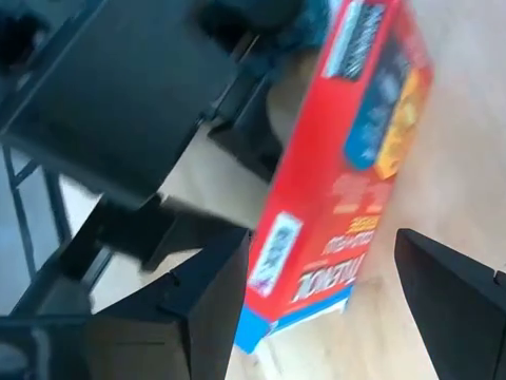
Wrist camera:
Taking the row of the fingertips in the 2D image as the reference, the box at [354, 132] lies above it.
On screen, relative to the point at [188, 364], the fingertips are higher.
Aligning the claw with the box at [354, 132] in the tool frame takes 0.009 m to the right and 0.033 m up.
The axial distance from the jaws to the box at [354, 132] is 0.022 m.
